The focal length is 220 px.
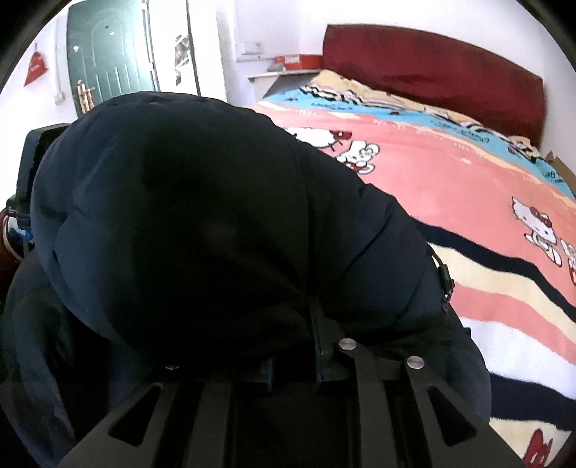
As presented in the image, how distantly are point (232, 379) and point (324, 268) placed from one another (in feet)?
0.21

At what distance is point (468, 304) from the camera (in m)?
0.16

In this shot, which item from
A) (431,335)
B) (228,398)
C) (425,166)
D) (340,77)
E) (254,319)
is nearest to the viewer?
(228,398)

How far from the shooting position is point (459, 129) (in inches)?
24.29

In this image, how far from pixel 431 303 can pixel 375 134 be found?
1.672 ft

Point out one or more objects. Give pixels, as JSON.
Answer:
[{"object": "jacket", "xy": [201, 223]}, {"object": "small black cord toggle", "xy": [446, 279]}]

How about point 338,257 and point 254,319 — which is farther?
point 338,257

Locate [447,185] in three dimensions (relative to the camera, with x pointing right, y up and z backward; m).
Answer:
(0.274, 0.107, -0.315)

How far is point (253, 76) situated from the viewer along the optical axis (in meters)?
1.05

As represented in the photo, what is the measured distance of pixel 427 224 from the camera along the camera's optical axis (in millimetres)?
247

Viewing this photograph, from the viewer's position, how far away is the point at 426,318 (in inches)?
4.11

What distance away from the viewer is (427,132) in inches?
21.20

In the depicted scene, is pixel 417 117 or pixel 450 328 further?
pixel 417 117

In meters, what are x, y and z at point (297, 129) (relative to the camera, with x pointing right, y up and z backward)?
(0.011, 0.274, -0.478)

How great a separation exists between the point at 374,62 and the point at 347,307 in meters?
1.42

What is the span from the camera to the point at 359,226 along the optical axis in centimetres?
11.5

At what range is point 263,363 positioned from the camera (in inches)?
2.81

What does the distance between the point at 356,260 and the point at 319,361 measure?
5.6 cm
